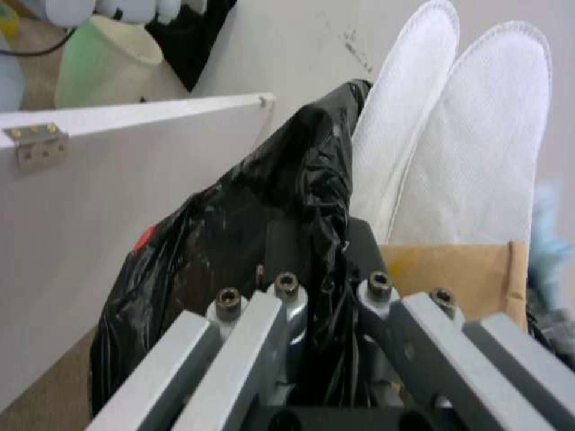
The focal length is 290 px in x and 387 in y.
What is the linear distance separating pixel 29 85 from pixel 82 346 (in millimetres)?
651

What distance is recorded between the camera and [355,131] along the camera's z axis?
5.73 inches

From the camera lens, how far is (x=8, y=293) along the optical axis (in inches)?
12.14

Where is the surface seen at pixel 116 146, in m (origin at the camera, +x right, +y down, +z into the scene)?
(-0.201, -0.059, 0.338)

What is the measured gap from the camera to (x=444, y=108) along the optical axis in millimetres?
181

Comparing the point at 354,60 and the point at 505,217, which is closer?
the point at 505,217

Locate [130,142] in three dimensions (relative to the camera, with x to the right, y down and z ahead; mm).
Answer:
(-195, -67, 359)

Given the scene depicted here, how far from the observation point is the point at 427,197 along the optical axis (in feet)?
0.605

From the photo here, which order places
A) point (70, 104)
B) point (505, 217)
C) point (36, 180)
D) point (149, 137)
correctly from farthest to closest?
point (70, 104)
point (149, 137)
point (36, 180)
point (505, 217)

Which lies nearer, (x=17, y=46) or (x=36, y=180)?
(x=36, y=180)

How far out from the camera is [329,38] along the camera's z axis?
95.3 cm

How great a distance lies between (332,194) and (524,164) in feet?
0.471

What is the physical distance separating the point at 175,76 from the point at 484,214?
1085mm

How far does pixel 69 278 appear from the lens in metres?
0.403

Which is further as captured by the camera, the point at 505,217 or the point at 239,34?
the point at 239,34

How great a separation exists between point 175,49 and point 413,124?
1.027 m

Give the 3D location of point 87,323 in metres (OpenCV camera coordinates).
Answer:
(-0.379, 0.155, 0.543)

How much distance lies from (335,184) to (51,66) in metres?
1.173

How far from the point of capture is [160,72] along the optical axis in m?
1.057

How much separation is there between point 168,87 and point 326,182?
1.107 meters

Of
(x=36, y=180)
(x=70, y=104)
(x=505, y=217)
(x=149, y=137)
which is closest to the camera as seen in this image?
(x=505, y=217)

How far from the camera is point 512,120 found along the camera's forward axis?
0.595ft

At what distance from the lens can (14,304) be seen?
328mm
